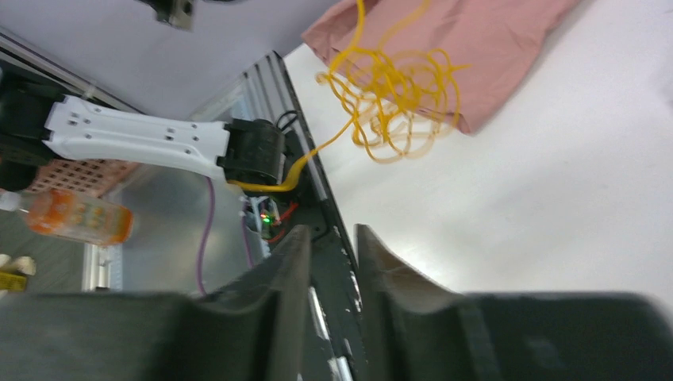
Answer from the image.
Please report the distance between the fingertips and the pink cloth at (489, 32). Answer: 43.7 cm.
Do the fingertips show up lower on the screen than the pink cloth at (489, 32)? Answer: Yes.
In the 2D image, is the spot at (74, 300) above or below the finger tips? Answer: Below.
